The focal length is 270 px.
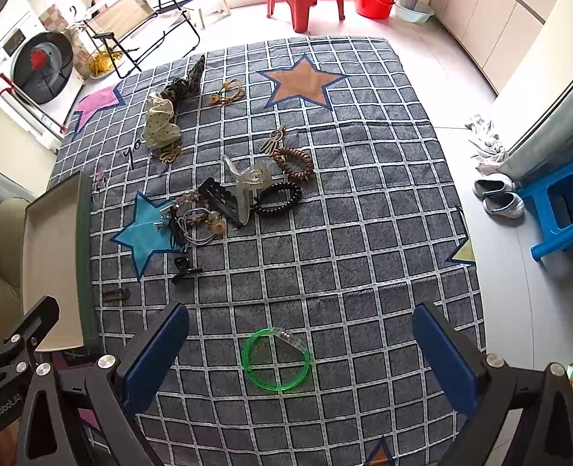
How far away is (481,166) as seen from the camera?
91.8 cm

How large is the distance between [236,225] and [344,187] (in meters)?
0.148

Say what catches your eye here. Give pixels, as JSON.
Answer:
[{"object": "green bangle", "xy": [277, 360]}, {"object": "blue stool", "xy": [568, 206]}]

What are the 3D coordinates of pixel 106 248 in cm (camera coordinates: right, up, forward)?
(-28.0, -2.4, 34.1)

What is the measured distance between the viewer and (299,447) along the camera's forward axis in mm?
245

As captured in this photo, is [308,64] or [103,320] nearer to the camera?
[103,320]

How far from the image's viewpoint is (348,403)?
0.847 feet

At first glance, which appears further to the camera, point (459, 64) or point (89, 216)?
point (459, 64)

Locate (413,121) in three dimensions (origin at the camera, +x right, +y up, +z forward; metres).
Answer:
(0.203, 0.179, 0.362)

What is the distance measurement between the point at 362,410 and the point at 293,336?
12.7 cm

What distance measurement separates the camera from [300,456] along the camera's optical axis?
9.45 inches

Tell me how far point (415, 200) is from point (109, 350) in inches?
19.04

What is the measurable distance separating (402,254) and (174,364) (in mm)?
320

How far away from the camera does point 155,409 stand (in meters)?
0.268

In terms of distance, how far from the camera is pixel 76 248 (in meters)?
0.309

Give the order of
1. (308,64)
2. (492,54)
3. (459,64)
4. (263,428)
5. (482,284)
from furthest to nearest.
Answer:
(459,64) > (492,54) > (482,284) > (308,64) > (263,428)

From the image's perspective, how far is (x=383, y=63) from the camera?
1.329 feet

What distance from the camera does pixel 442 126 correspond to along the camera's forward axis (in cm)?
100.1
